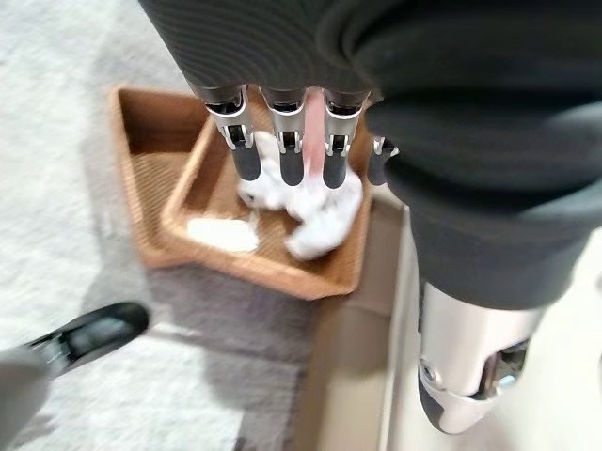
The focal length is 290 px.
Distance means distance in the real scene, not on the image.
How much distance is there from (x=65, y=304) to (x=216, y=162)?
0.31 metres

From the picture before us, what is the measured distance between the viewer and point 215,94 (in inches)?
4.27

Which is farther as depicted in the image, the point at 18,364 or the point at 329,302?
the point at 329,302

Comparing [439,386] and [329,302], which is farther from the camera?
[329,302]

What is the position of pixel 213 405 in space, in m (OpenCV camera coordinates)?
(-0.159, 0.275, 0.498)

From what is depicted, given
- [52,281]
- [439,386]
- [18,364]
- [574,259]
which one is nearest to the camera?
[574,259]

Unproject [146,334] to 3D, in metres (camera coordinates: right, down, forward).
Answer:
(-0.261, 0.149, 0.480)

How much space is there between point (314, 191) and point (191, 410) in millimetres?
412

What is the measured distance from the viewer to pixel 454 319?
0.259 ft

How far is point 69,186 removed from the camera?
0.47 meters

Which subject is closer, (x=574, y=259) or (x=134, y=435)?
(x=574, y=259)

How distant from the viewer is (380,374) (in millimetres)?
422

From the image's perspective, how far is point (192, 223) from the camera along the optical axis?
0.44 meters

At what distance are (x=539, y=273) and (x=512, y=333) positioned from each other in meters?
0.02

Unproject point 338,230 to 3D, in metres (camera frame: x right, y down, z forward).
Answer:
(0.050, -0.019, 0.481)

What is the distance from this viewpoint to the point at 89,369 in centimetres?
44.0

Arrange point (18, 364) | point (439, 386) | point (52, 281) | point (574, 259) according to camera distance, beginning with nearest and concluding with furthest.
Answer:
point (574, 259), point (439, 386), point (18, 364), point (52, 281)

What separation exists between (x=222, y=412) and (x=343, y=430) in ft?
0.76

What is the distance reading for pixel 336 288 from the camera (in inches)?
16.80

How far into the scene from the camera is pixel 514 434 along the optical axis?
0.32m

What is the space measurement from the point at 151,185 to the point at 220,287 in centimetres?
21.6

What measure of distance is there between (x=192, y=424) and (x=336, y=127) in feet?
1.72

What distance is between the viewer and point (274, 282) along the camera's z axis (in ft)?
1.44
